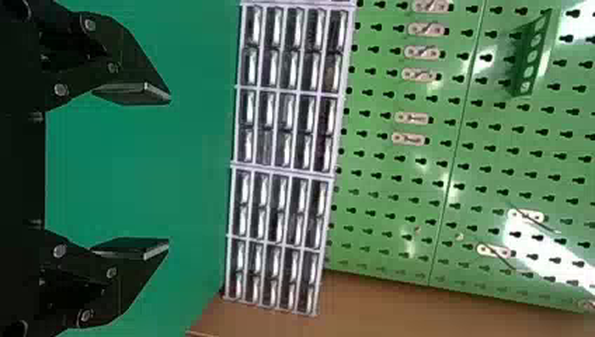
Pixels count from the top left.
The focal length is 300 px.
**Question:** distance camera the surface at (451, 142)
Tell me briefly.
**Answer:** Seen from the camera, the surface at (451, 142) lies at a depth of 725 millimetres.

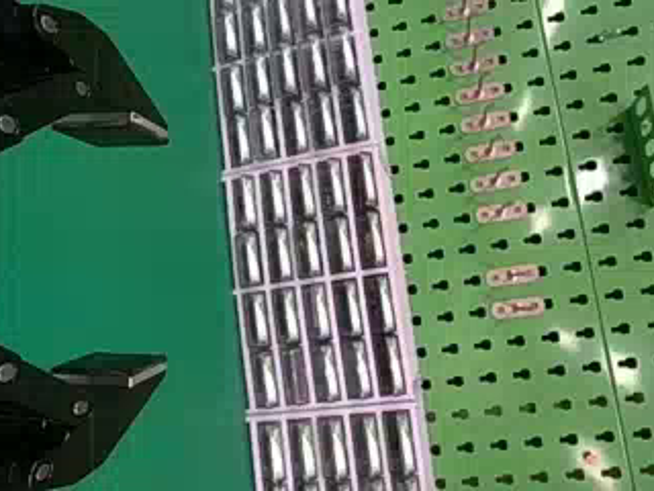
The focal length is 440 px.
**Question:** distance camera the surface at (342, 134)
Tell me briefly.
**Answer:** Seen from the camera, the surface at (342, 134) lies at a depth of 595 millimetres.

